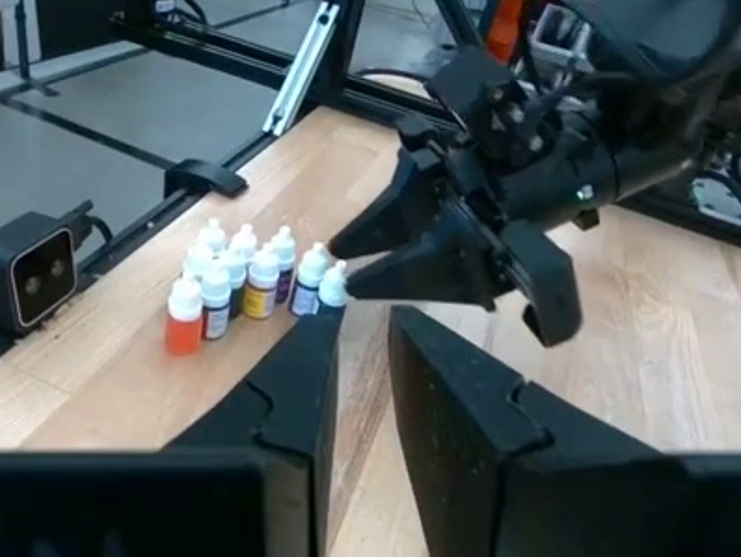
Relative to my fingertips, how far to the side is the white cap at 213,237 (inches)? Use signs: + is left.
+2.5

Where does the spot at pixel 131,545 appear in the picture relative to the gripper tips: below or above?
Below

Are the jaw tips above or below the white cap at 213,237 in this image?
Below

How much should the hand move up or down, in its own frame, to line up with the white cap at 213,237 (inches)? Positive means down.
+2.9

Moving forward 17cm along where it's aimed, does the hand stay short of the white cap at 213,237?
Yes

